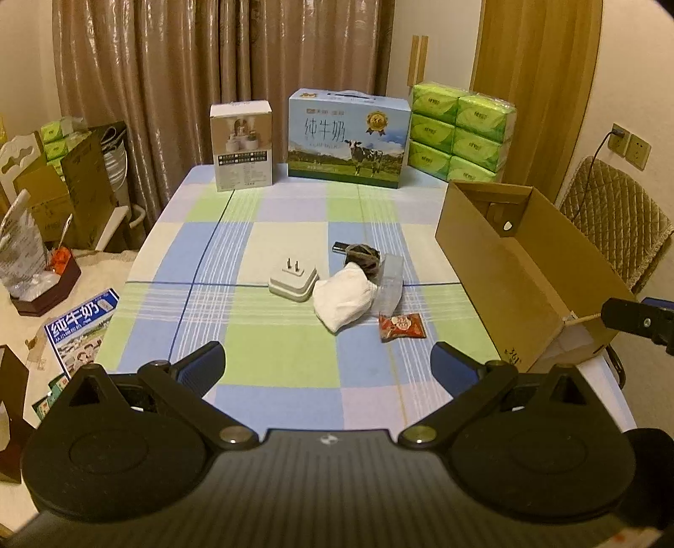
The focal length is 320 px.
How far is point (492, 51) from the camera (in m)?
0.60
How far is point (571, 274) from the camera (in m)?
0.45
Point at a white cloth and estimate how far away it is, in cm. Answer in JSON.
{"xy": [342, 297], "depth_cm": 41.7}
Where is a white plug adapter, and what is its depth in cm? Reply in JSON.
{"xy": [293, 280], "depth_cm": 45.0}
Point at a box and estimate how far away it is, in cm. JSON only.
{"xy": [548, 275], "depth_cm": 50.8}
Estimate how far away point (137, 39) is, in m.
1.01
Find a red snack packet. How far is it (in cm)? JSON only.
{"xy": [396, 326], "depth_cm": 40.7}
